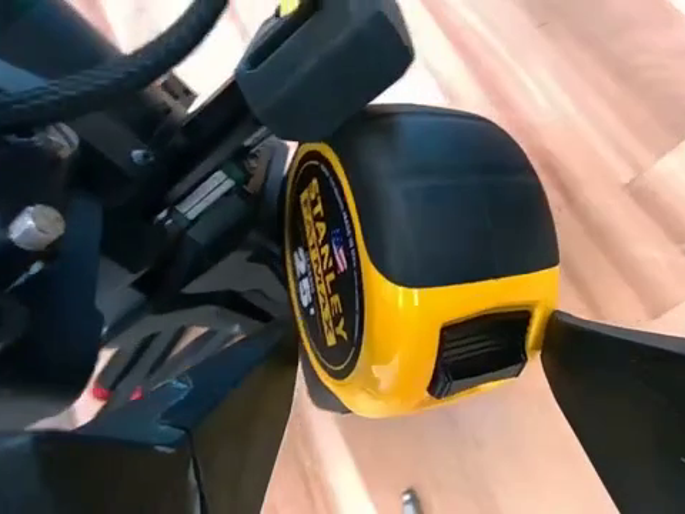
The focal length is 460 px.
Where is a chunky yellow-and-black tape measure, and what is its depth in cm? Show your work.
Position in the image: (414, 264)
Edge pixels: (394, 104), (446, 398)
Apparent size = √((446 - 394)² + (398 - 104)²) = 299 px
True size ≈ 6.2 cm
Depth = focal length · true size / apparent size = 460 · 6.2 / 299 = 9.5 cm
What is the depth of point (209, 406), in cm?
6.4
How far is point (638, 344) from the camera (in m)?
0.078
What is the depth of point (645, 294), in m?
0.135
